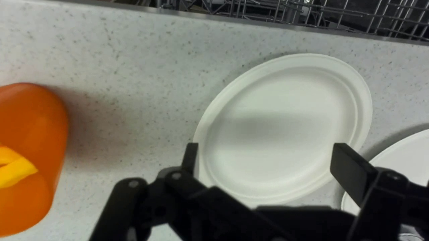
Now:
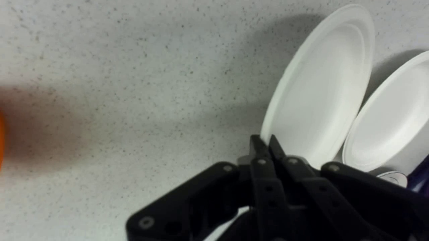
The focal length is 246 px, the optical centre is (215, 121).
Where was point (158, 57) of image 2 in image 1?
[213, 88]
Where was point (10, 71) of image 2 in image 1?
[87, 79]
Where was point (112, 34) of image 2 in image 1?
[179, 63]
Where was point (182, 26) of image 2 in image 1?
[242, 65]
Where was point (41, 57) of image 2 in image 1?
[115, 72]
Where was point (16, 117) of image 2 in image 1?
[78, 118]
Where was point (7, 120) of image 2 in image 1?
[70, 120]
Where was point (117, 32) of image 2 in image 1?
[184, 62]
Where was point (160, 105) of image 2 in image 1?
[203, 130]
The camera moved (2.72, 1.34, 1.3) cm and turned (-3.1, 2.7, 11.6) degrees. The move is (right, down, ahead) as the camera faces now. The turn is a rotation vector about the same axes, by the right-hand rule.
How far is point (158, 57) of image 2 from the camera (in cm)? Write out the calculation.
In image 1: (213, 88)
Lens distortion: small
Corrected for the turn = (213, 88) rotated by (3.1, -2.7, -11.6) degrees = (193, 77)
Shift in x = 193 - 158 = 35 px
Pixels from centre = 193 - 215 = -22 px
Depth = (focal length * move right - pixels from centre * move ahead) / shift = (246 * 2.72 - (-22) * 1.3) / 35 = (669.12 - (-28.6)) / 35 = 697.72 / 35 = 19.9 cm
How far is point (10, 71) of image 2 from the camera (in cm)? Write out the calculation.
In image 1: (87, 79)
Lens distortion: small
Corrected for the turn = (87, 79) rotated by (3.1, -2.7, -11.6) degrees = (63, 93)
Shift in x = 63 - 10 = 53 px
Pixels from centre = 63 - 215 = -152 px
Depth = (focal length * move right - pixels from centre * move ahead) / shift = (246 * 2.72 - (-152) * 1.3) / 53 = (669.12 - (-197.6)) / 53 = 866.72 / 53 = 16.4 cm
